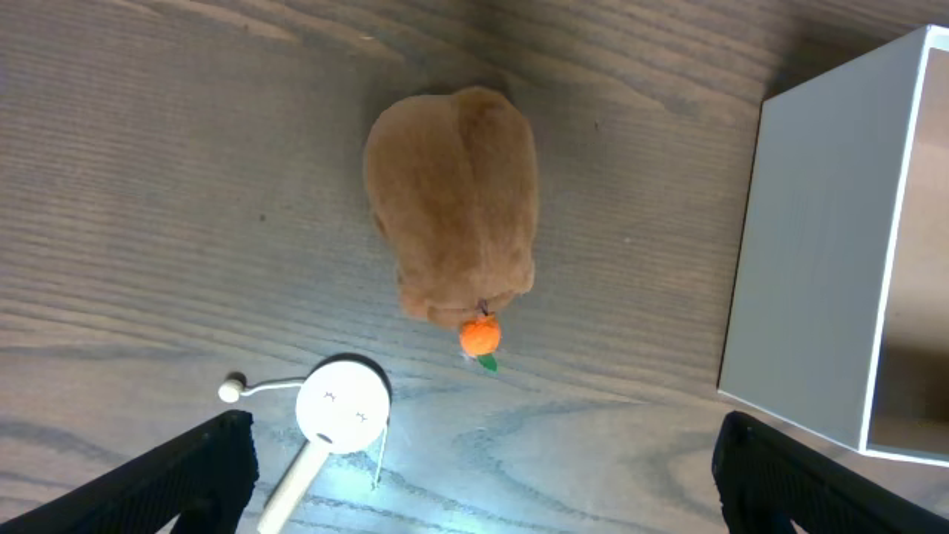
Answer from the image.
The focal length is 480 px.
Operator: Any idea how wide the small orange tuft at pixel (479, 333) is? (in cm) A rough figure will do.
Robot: about 2 cm
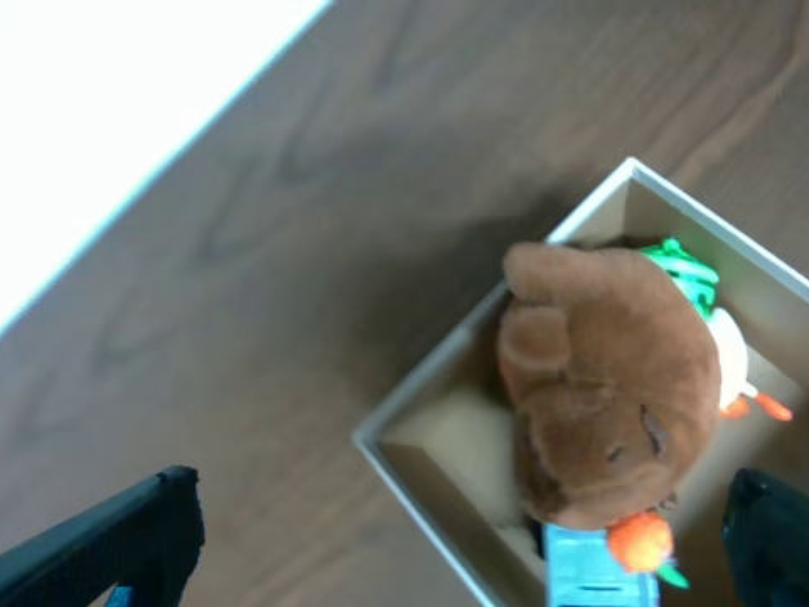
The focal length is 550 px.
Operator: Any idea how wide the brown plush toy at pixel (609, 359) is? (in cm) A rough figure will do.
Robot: about 8 cm
